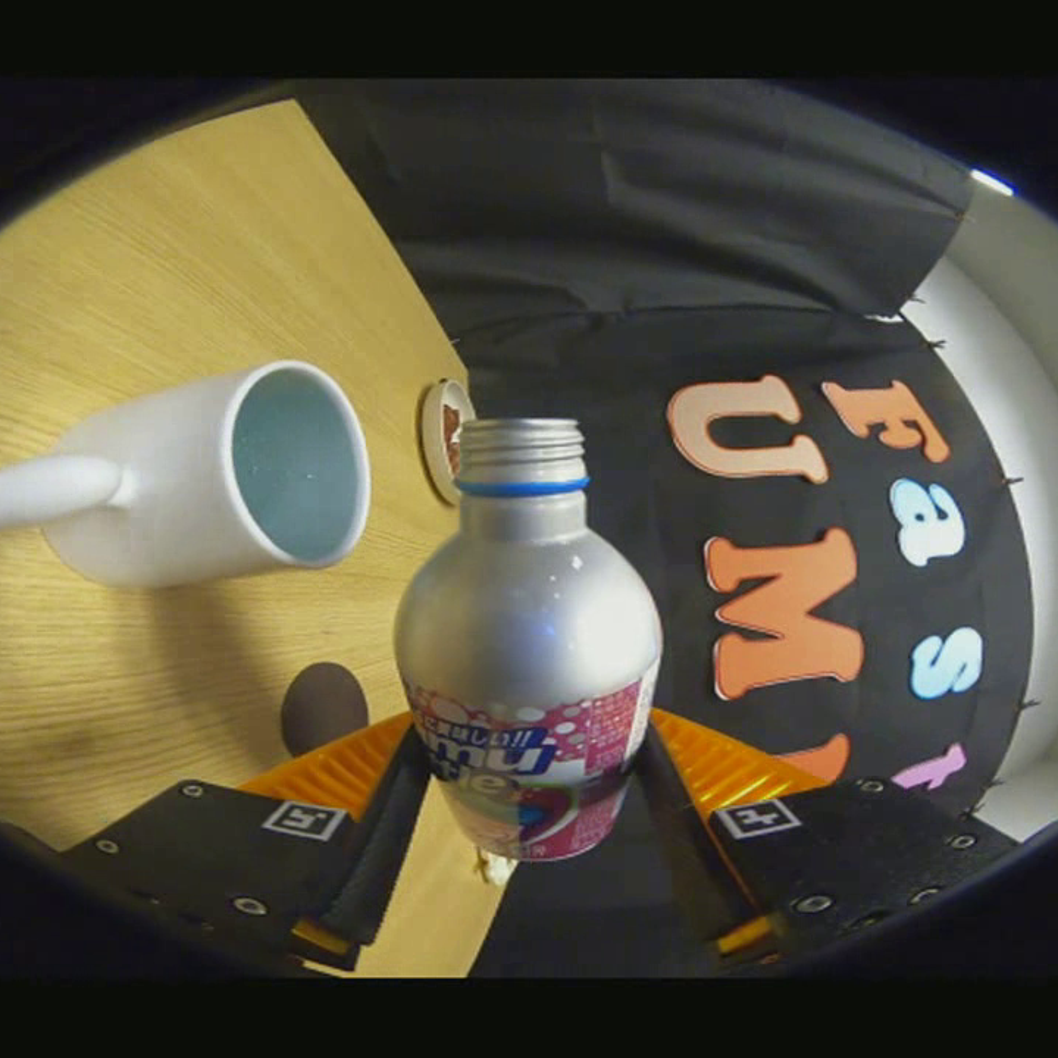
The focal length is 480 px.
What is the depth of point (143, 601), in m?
0.14
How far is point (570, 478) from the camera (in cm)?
9.9
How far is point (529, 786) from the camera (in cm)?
10.5
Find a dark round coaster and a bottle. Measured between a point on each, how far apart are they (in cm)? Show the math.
Dark round coaster: at (326, 707), depth ≈ 27.0 cm
Bottle: at (529, 629), depth ≈ 9.2 cm
Gap across the image ≈ 15.8 cm
Depth gap = 27.0 − 9.2 = 17.8 cm
Distance = √(gap across the image² + depth gap²) = √(15.8² + 17.8²) = 23.8 cm
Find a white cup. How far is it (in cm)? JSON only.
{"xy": [203, 487], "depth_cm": 10.1}
